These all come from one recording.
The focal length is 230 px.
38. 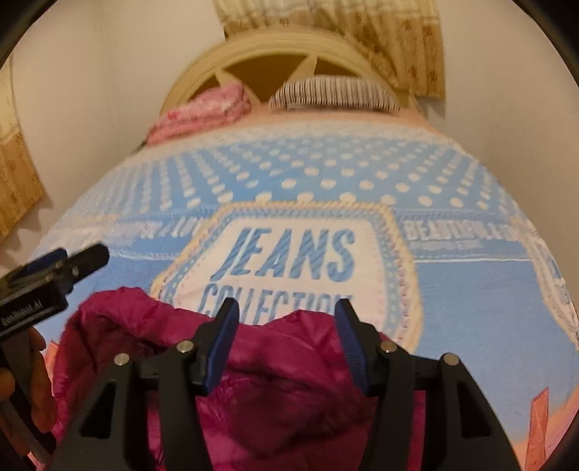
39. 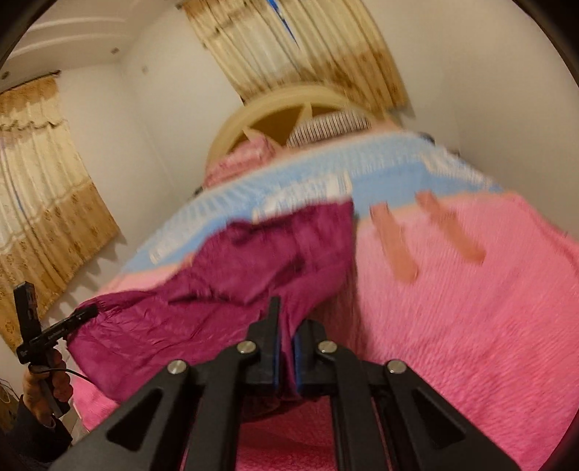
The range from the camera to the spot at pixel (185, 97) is 1.841 m.
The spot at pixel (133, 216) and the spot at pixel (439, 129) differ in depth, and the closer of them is the spot at pixel (439, 129).
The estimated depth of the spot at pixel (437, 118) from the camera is 1.498 m.
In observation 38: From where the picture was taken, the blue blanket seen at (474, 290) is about 0.205 m away.
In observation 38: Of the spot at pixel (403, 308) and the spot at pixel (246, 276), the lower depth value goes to the spot at pixel (403, 308).
